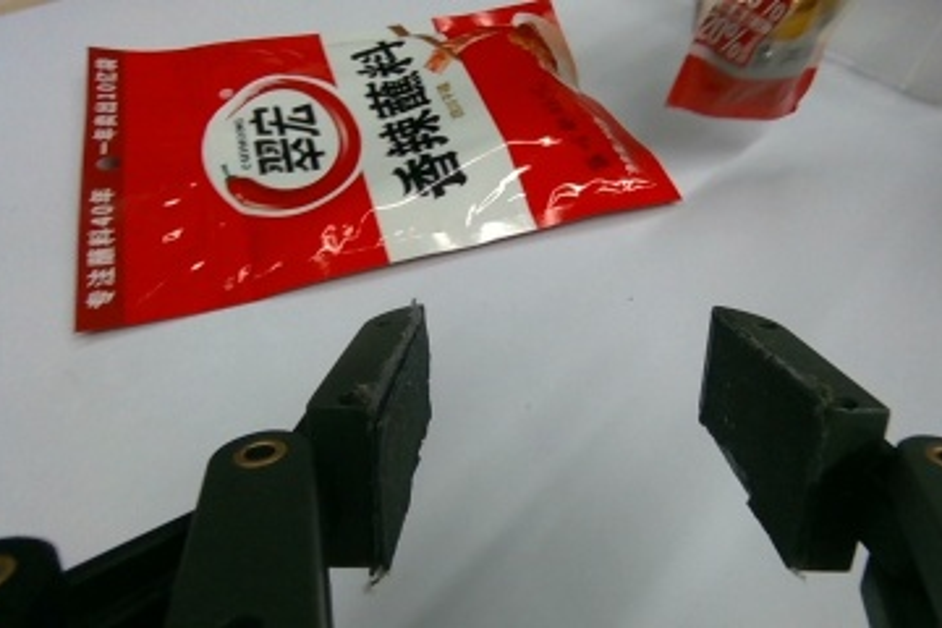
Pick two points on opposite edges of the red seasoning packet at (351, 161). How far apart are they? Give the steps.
Real span ≈ 22.0 cm
Opposite edges: (83, 191), (626, 131)
Span in the image = √((626 − 83)² + (191 − 131)²) = 546 px
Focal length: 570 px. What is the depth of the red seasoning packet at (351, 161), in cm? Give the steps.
Distance = focal length × real span / span in the image = 570 × 22.0 / 546 = 23.0 cm
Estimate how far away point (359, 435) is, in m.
0.071
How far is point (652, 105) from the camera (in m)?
0.287
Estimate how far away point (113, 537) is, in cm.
14.9
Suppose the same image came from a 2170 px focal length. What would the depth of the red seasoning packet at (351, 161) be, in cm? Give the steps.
Distance = focal length × real span / span in the image = 2170 × 22.0 / 546 = 87.4 cm
